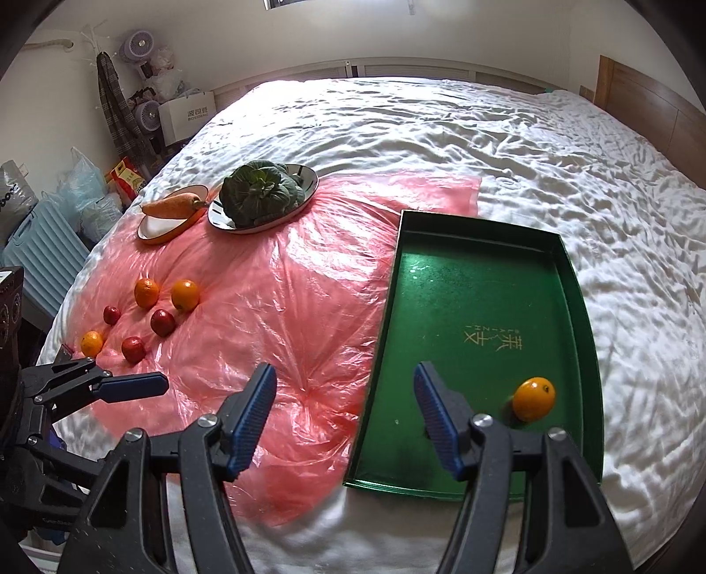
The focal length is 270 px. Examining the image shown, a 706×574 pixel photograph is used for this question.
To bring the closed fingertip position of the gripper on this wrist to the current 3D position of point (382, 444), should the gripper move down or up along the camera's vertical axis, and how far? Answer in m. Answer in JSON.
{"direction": "down", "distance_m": 0.084}

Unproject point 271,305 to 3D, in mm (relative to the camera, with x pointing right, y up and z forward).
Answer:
(-77, -10, 276)

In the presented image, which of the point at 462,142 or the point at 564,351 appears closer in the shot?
the point at 564,351

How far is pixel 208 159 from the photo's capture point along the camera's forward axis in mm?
575

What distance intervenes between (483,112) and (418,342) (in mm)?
790

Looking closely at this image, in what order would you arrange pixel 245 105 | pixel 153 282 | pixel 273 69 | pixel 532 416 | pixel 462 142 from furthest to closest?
pixel 273 69
pixel 245 105
pixel 462 142
pixel 153 282
pixel 532 416

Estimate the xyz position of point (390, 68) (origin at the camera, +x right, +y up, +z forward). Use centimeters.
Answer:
(30.6, 152.6, 132.4)

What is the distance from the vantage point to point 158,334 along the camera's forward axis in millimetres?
283

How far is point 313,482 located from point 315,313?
15.7cm

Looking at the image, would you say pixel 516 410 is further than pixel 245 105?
No

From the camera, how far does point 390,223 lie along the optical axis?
0.35 metres

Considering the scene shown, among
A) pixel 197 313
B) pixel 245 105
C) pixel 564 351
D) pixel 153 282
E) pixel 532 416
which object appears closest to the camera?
pixel 532 416

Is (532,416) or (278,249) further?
(278,249)

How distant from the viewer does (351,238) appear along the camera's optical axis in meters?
0.33

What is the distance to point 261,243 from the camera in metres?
0.35

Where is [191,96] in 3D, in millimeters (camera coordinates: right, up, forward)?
(-1112, 1448, 1332)

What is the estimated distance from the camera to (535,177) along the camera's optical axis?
374 mm

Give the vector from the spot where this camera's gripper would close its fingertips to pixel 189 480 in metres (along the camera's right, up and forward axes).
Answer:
(-0.041, -0.011, -0.080)

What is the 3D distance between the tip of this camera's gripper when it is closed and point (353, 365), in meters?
0.11

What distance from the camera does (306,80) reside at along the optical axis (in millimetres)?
1461

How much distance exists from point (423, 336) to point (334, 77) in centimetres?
195.6

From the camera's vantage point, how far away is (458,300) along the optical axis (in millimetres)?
268

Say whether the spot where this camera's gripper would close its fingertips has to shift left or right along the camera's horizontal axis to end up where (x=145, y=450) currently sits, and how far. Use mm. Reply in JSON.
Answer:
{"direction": "left", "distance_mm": 62}

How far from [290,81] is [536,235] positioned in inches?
52.32

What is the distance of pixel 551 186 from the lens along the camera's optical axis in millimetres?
358

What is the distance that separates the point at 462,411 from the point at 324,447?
0.14 meters

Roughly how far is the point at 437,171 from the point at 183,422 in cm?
49.9
